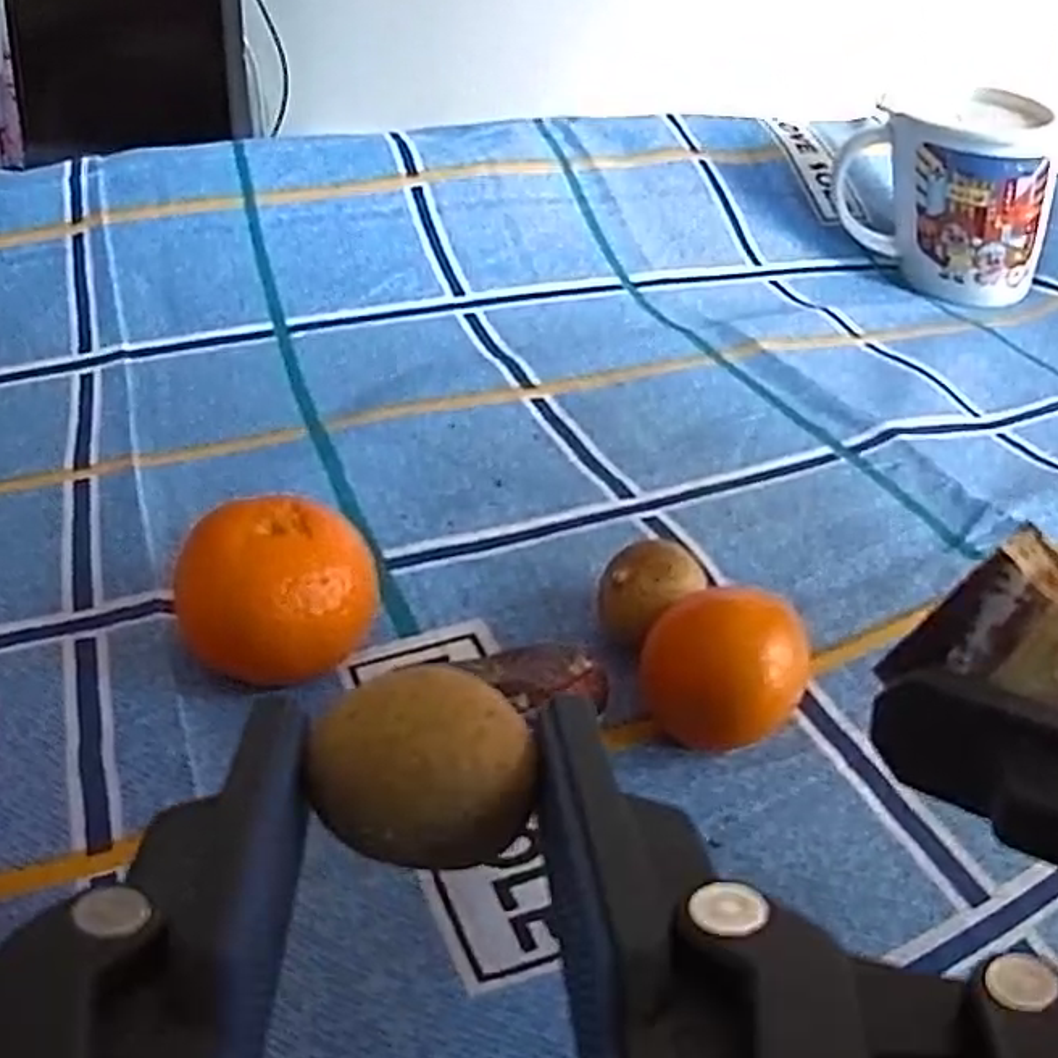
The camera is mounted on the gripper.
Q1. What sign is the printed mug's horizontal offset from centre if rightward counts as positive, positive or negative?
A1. positive

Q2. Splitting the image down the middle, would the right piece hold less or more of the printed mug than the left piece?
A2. more

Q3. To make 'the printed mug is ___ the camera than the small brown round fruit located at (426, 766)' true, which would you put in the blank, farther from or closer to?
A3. farther from

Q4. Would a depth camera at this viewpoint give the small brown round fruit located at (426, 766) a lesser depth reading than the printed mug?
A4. yes

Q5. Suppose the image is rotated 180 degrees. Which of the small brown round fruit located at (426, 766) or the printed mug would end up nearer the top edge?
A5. the small brown round fruit

